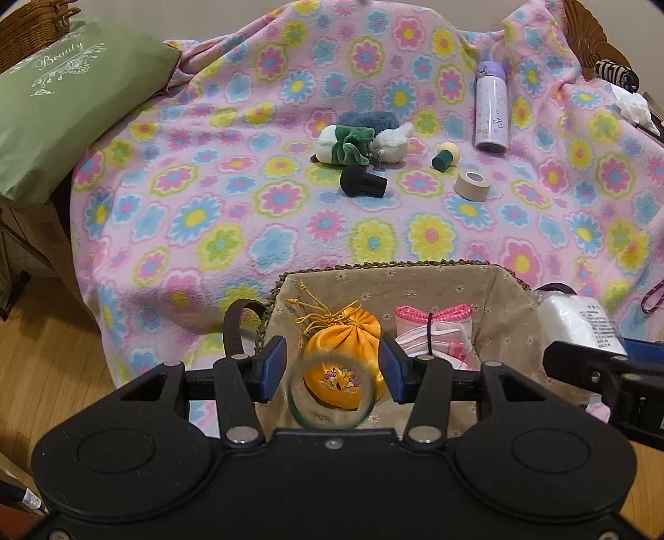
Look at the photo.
Has the spot at pixel column 103, row 126 got more than 730 mm of space between it and the camera? Reply YES or NO.
NO
what is distance of the tape roll at pixel column 472, row 186 to the camera
(in millimetres)
360
What's the camera's distance to the white plush bunny at pixel column 392, row 143? (in millimetres)
398
Give me the depth of the woven basket at pixel column 504, row 272. (in millimetres)
273
What's the as-the-crow-flies distance from the spot at pixel column 580, row 251 to the tape roll at pixel column 472, row 186? (in millimetres)
175
